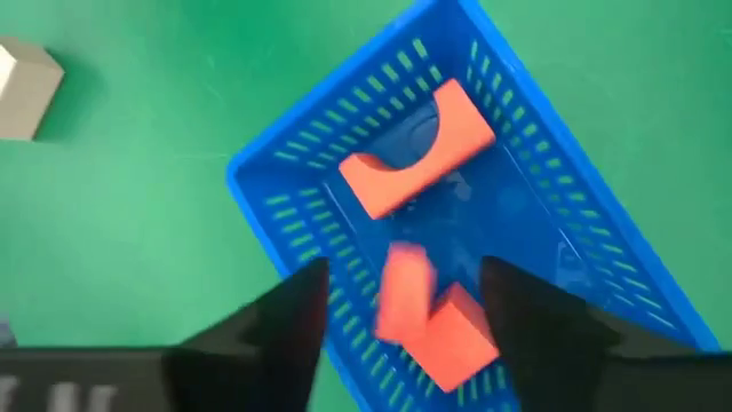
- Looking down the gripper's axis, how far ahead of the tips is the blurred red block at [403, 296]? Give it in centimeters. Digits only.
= 3.0
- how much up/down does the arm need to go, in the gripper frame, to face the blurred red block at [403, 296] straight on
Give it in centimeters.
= down 2.9
